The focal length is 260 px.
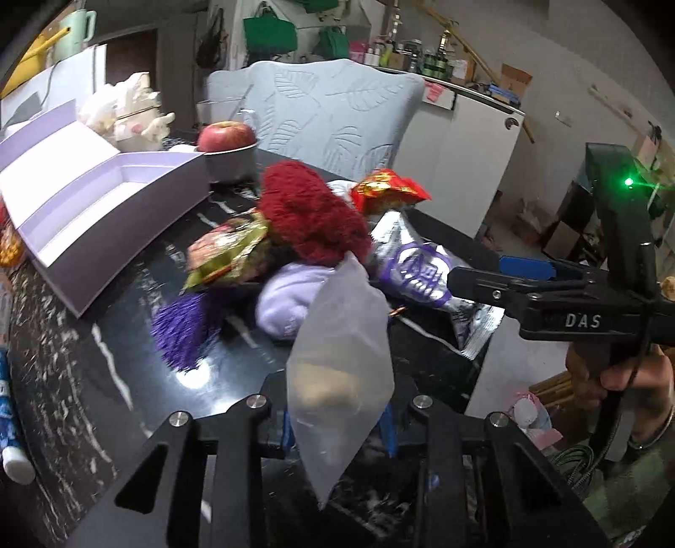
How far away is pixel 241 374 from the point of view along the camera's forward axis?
0.469 feet

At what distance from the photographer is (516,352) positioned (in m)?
1.06

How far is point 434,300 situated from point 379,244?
0.212ft

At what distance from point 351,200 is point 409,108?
0.31 m

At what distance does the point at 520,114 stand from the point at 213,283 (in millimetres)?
1582

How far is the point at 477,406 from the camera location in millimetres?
850

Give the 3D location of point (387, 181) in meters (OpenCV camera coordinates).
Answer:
(0.042, -0.084, 0.195)

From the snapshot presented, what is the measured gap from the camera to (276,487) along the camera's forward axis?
0.10 m

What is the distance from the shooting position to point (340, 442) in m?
0.07

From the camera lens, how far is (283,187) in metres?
0.17

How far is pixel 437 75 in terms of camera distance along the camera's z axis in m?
1.05

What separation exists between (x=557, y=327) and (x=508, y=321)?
1.41 metres

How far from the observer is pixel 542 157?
1.57 meters

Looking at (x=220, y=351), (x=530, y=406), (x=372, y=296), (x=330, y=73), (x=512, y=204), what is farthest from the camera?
(x=512, y=204)

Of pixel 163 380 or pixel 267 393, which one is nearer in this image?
pixel 267 393

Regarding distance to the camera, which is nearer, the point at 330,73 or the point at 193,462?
the point at 193,462

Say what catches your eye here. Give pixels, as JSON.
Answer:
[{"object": "open lilac box", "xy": [106, 202]}, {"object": "black marble table", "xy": [85, 380]}]

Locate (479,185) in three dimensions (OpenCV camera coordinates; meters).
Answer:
(0.839, -0.588, 1.277)
